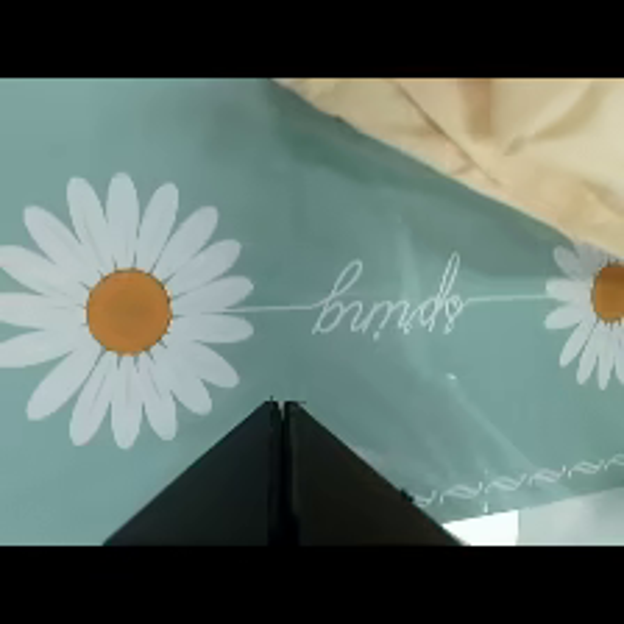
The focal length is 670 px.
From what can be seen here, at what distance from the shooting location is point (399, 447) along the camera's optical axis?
374 millimetres

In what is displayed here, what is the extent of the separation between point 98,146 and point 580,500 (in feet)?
1.224

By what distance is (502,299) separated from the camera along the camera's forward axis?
1.302ft

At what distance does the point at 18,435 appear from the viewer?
283mm

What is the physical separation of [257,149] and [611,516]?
0.352 m

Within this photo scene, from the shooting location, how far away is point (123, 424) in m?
0.303

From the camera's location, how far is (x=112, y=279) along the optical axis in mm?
295

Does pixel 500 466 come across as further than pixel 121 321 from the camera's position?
Yes

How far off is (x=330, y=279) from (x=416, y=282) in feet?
0.178

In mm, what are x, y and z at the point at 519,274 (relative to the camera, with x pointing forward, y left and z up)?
(401, -137, 29)

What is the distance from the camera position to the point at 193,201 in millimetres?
309

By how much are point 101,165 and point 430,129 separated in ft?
0.537

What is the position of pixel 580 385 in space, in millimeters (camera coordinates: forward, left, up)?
(434, -188, -41)

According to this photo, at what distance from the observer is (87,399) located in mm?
294

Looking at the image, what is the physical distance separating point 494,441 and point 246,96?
247 millimetres

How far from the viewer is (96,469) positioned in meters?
0.299

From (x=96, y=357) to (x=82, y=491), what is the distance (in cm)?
6.0

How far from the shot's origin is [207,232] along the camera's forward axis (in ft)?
1.025

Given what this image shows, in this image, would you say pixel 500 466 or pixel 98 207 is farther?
pixel 500 466

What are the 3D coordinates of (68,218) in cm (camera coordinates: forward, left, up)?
(28.5, 9.5, 4.4)
